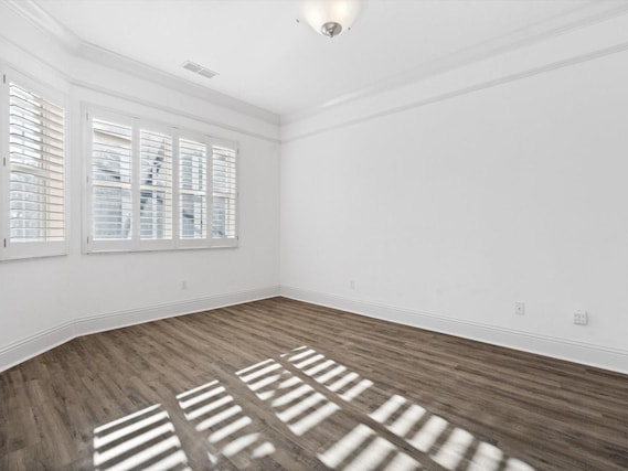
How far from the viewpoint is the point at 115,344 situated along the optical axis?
3283mm

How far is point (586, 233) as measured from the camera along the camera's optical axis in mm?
2875

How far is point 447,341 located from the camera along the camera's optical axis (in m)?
3.47

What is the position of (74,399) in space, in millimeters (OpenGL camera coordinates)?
(-1667, -1145, -2217)

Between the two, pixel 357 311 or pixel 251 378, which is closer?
pixel 251 378

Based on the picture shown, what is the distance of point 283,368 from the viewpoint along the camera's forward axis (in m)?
2.75

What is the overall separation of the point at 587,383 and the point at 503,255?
1290 millimetres

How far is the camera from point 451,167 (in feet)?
12.2

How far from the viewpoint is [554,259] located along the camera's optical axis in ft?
9.96

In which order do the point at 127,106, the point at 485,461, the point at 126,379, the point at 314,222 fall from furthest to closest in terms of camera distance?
the point at 314,222 > the point at 127,106 > the point at 126,379 > the point at 485,461

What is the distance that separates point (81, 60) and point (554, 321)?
5.64 meters

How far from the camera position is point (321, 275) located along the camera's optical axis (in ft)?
16.8

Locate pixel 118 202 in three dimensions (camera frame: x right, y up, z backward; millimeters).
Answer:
(-2356, 398, -3839)

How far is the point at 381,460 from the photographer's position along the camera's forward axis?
1637mm

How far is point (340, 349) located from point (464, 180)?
2.34 m

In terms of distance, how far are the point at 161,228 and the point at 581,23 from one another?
503 cm

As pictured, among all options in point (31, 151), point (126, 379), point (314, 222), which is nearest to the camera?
point (126, 379)

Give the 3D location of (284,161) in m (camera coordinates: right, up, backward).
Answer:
(-0.54, 1.34, -5.74)

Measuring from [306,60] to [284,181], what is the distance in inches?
92.2

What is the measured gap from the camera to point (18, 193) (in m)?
2.87

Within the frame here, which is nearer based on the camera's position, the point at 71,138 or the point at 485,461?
the point at 485,461

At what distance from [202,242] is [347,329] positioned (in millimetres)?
2441

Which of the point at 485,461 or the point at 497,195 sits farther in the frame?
the point at 497,195
